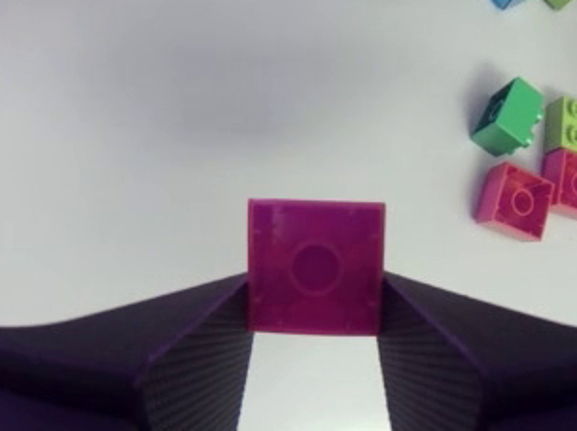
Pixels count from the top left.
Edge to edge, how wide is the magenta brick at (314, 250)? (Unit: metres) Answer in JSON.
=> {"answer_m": 0.031}
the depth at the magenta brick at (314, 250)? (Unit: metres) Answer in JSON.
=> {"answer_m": 0.097}
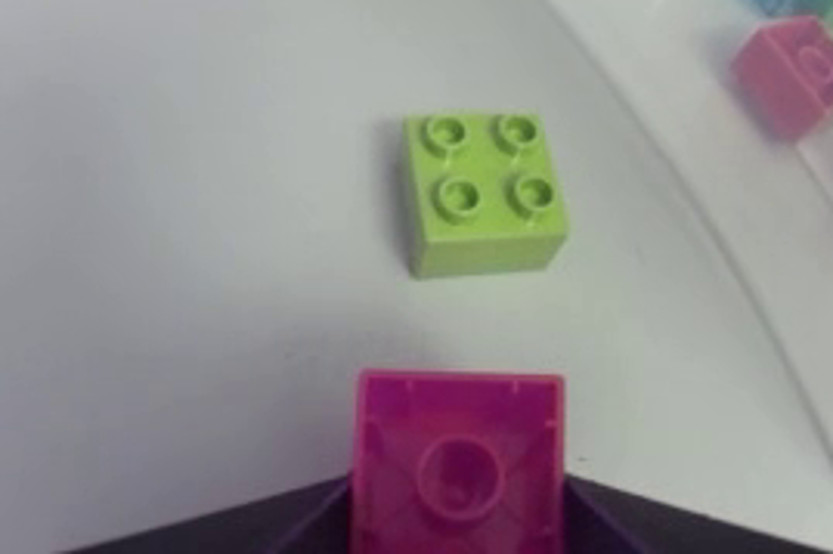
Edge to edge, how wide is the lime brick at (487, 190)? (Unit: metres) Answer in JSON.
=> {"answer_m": 0.031}
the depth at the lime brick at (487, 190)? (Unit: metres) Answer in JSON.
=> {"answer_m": 0.146}
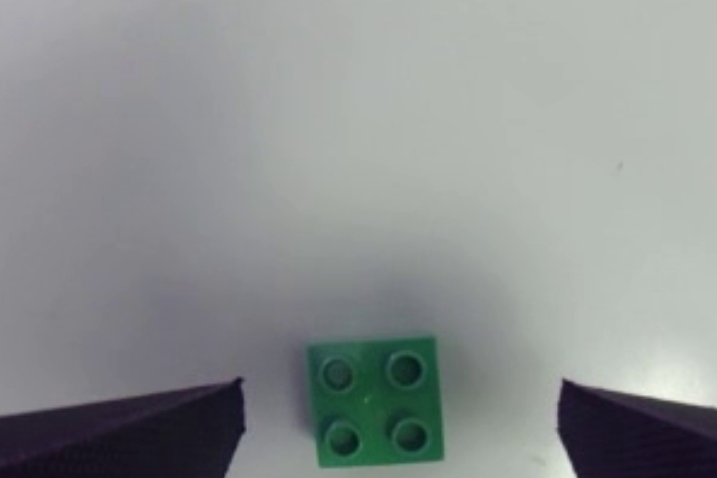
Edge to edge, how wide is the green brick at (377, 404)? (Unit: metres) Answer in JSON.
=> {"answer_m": 0.032}
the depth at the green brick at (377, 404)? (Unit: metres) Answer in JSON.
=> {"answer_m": 0.131}
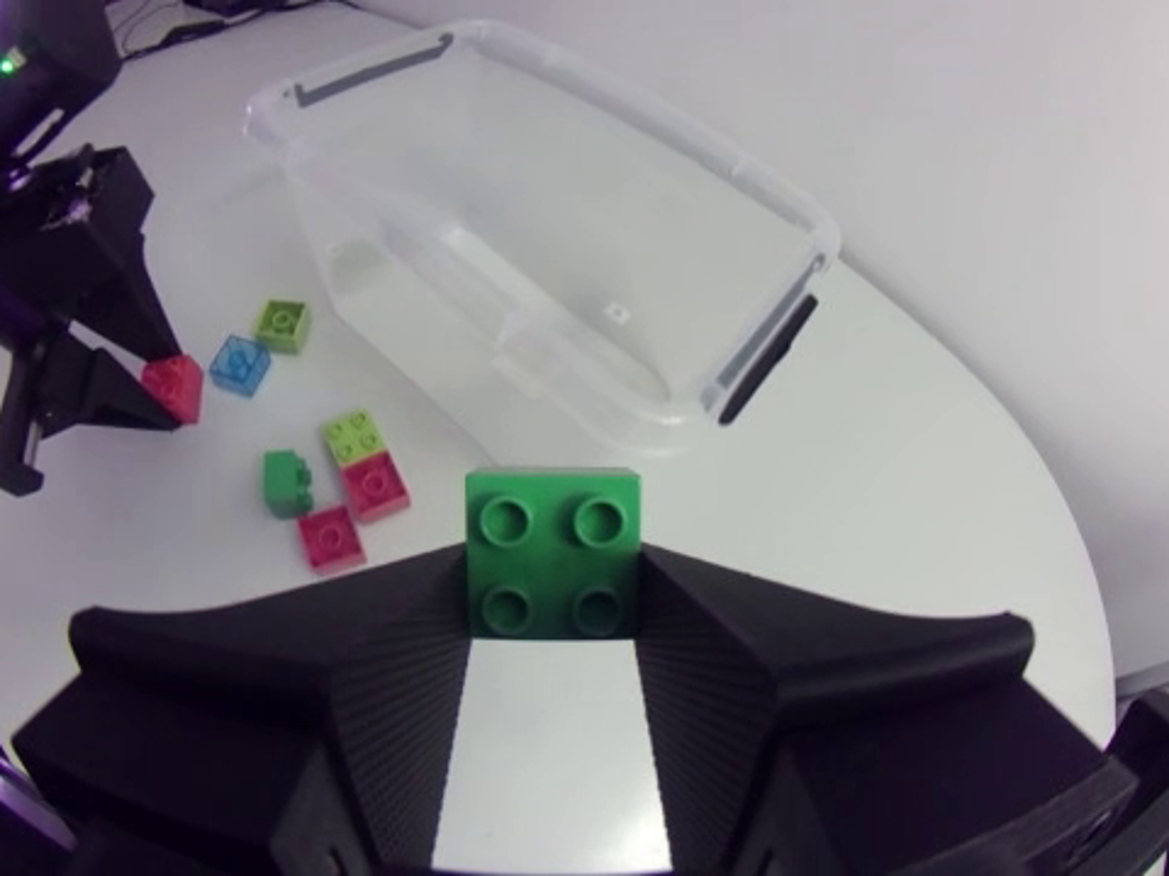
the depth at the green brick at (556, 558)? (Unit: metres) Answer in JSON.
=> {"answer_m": 0.096}
